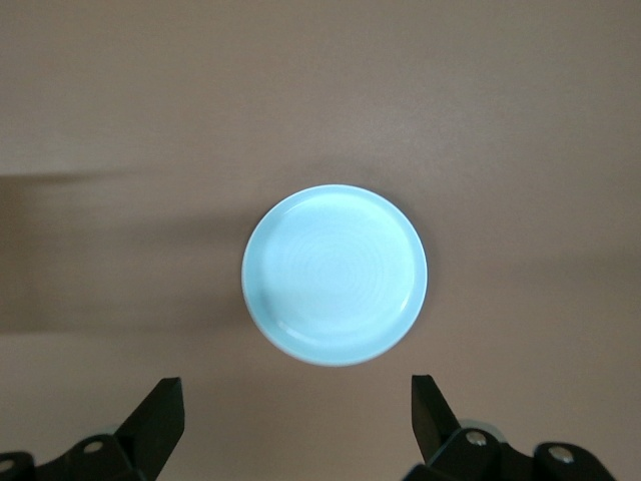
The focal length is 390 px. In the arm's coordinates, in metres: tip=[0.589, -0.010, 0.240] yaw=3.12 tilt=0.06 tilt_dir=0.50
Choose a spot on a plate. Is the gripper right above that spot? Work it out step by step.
Plate: at (335, 265)
Spot straight below the gripper: (321, 266)
Gap right in the image ≈ 0.013 m
Gap up in the image ≈ 0.001 m
Image right, in the arm's axes = (cos(yaw), sin(yaw)) = (cos(3.12), sin(3.12)) = (-1.000, 0.022)
Image up, in the arm's axes = (-sin(yaw), cos(yaw)) = (-0.022, -1.000)
Move = gap right × image right + gap up × image up = 0.013 × (-1.000, 0.022) + 0.001 × (-0.022, -1.000) = (-0.013, -0.001) m
New position = tip + move = (0.589, -0.010) + (-0.013, -0.001) = (0.576, -0.011) m
Distance to move = √((-0.013)² + (-0.001)²) = 0.013 m
Lined up (within 0.02 m)? 0.013 < 0.02, so yes
